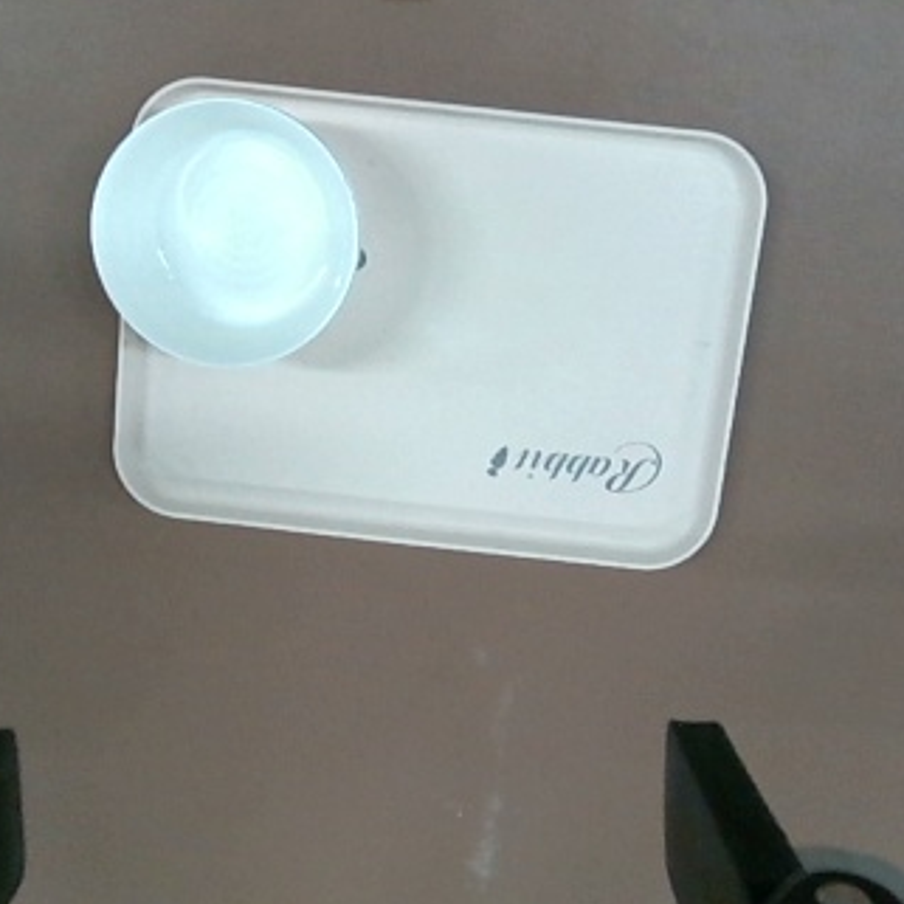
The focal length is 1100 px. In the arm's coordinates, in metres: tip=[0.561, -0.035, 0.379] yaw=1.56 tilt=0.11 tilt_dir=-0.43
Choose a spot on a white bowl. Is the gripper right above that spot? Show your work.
White bowl: at (223, 215)
Going straight down, the gripper lands at: (430, 312)
Gap right in the image ~ -0.098 m
Gap up in the image ~ 0.052 m
Image right, in the arm's axes = (cos(yaw), sin(yaw)) = (cos(1.56), sin(1.56)) = (0.011, 1.000)
Image up, in the arm's axes = (-sin(yaw), cos(yaw)) = (-1.000, 0.011)
Move = gap right * image right + gap up * image up = -0.098 * (0.011, 1.000) + 0.052 * (-1.000, 0.011) = (-0.053, -0.097) m
Target = tip + move = (0.561, -0.035) + (-0.053, -0.097) = (0.508, -0.132) m
Length of the move = sqrt((-0.053)**2 + (-0.097)**2) = 0.111 m
Lined up (within 0.02 m)? 0.111 >= 0.02, so no
